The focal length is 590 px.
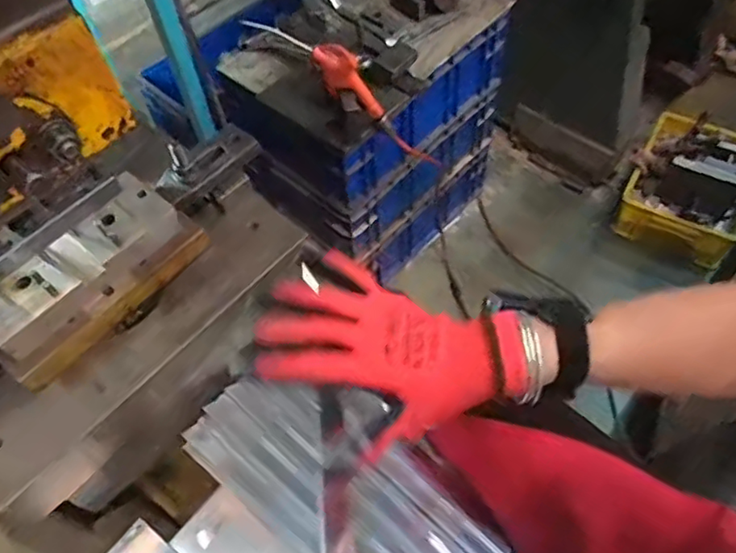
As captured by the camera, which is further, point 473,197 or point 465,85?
point 473,197

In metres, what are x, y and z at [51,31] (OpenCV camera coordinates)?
(-0.186, -0.145, 0.351)

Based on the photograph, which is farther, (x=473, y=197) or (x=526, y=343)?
(x=473, y=197)

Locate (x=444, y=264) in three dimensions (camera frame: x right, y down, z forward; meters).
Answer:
(0.174, -0.027, 1.337)

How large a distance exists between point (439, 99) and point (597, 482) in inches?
29.97

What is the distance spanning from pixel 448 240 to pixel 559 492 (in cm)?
87.6

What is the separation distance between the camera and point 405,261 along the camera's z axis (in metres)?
1.373

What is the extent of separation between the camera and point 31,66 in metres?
0.351

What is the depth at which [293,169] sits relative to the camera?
1096mm

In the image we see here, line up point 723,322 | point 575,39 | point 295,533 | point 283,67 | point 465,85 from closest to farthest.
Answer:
point 723,322 < point 295,533 < point 283,67 < point 465,85 < point 575,39

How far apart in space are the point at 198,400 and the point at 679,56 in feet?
5.255

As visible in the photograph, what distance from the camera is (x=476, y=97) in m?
1.177

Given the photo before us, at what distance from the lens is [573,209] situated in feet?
4.421

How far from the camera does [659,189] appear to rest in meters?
1.353

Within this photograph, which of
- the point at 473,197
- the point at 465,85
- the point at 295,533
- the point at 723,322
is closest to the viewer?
the point at 723,322

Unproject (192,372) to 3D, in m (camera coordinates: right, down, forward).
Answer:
(-0.173, 0.094, 0.587)

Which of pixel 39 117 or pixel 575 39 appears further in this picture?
pixel 575 39

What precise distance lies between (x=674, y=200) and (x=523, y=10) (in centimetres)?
55.7

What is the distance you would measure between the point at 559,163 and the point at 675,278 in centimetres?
40.5

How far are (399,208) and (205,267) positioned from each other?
657mm

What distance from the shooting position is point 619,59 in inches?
48.80

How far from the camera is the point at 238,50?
104.0 cm

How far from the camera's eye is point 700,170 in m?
1.221
